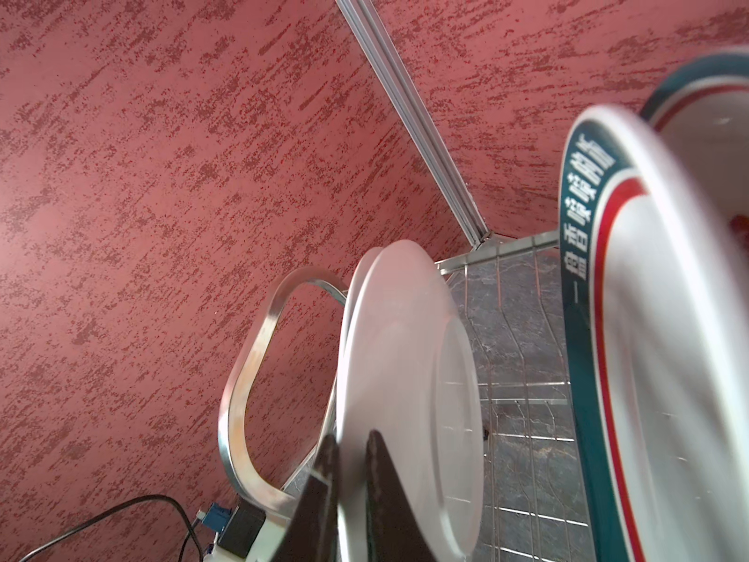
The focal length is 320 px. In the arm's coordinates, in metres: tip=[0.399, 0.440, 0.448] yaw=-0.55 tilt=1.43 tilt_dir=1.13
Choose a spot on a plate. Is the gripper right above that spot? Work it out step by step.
Plate: at (654, 465)
Spot straight below the gripper: (432, 514)
Offset right in the image ≈ 0.081 m
Offset up in the image ≈ 0.018 m
Image right, in the arm's axes = (cos(yaw), sin(yaw)) = (cos(-0.55), sin(-0.55)) = (0.853, -0.523)
Image up, in the arm's axes = (-sin(yaw), cos(yaw)) = (0.523, 0.853)
Move = offset right × image right + offset up × image up = 0.081 × (0.853, -0.523) + 0.018 × (0.523, 0.853) = (0.079, -0.027) m
New position = tip + move = (0.399, 0.440) + (0.079, -0.027) = (0.478, 0.413) m
Distance to move = √(0.079² + (-0.027)²) = 0.083 m
Lined up (within 0.02 m)? 0.083 ≥ 0.02, so no
